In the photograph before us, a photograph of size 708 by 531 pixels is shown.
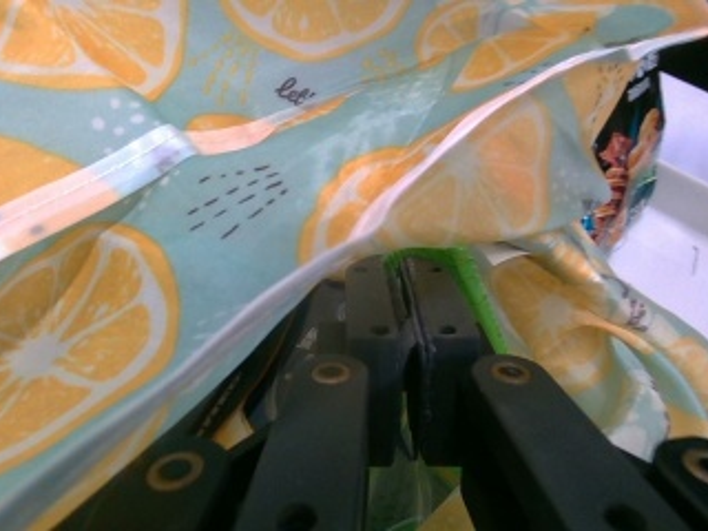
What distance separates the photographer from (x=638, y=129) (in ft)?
0.914

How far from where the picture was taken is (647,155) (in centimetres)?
29.9

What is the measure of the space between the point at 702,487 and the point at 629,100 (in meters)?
0.268

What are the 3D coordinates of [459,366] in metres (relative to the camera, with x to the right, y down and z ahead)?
(0.017, 0.016, 0.078)

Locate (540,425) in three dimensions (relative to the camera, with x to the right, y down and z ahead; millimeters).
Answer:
(24, 20, 61)

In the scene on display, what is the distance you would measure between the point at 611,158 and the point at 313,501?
0.896 ft

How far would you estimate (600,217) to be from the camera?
27.4cm

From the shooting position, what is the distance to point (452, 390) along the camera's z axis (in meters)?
0.078

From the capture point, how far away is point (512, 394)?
0.067 m

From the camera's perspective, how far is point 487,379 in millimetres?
71

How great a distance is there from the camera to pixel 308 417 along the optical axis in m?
0.062

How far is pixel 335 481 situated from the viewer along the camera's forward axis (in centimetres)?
5.2

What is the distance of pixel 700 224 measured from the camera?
373 millimetres

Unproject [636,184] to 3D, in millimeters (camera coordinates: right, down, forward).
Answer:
(178, -51, 304)

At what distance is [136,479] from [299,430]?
0.019 m
